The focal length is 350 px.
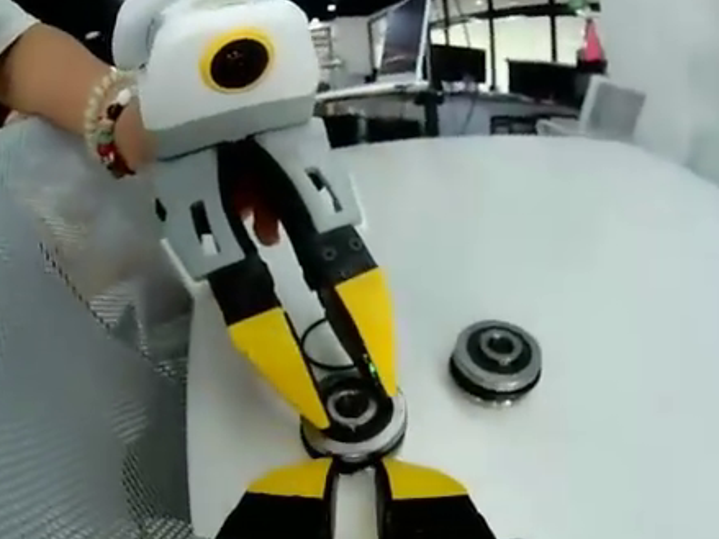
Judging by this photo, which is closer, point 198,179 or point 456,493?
point 456,493

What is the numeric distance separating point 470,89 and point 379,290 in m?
2.944

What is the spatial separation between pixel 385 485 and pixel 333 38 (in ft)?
17.277

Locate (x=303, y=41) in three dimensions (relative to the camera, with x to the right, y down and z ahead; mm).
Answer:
(-21, -88, 111)

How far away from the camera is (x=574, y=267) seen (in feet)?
0.759

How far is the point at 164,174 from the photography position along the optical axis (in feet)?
0.418

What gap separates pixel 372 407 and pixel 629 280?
0.757 ft

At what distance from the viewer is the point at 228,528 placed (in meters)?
0.054

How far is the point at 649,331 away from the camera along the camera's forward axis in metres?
0.164

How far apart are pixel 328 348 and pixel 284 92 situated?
0.128 metres

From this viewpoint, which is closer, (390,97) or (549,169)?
(549,169)

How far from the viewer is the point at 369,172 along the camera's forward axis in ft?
1.513

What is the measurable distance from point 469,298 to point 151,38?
8.58 inches

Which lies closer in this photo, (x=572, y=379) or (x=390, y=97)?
(x=572, y=379)

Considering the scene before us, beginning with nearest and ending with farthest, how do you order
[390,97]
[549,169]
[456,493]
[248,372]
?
[456,493] → [248,372] → [549,169] → [390,97]

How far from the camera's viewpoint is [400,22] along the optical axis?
0.719 metres

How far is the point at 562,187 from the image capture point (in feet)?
1.293

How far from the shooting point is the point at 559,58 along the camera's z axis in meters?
2.474

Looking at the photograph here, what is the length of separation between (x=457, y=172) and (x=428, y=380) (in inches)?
13.95

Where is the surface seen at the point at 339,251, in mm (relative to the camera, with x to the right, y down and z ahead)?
(-8, -7, 134)

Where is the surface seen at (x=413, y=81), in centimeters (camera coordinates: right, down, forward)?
(11.3, -39.7, 64.4)

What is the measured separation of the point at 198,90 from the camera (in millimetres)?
104

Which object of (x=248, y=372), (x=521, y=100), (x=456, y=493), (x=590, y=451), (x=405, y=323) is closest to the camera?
(x=456, y=493)
